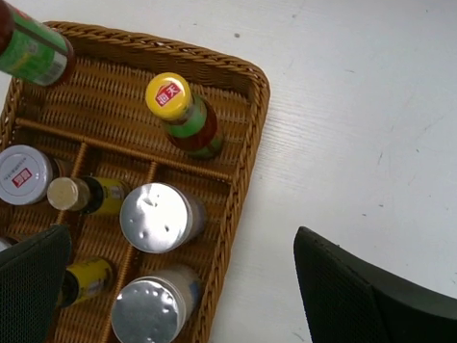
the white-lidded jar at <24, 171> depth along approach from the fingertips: 17.4cm
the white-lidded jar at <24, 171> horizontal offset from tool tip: left: 17.0cm
